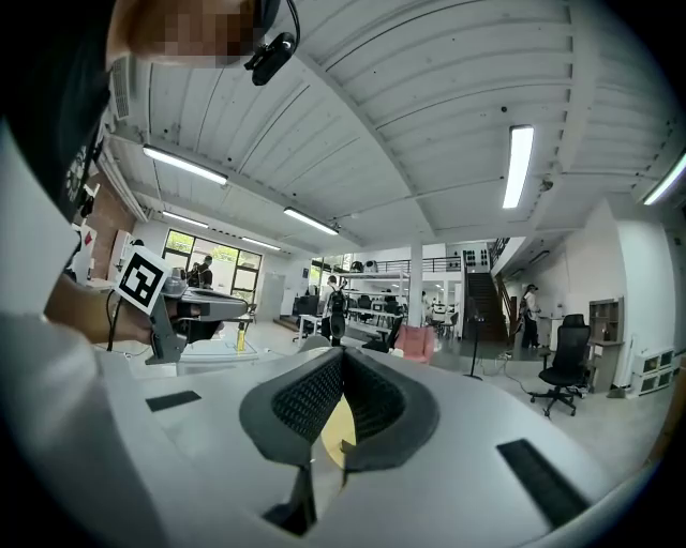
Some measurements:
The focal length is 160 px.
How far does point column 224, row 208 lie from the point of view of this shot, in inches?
126.2 inches from the camera.
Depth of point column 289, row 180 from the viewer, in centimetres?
228.7 centimetres.
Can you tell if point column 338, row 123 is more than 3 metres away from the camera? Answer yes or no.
No
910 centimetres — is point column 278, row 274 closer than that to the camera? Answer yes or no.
Yes
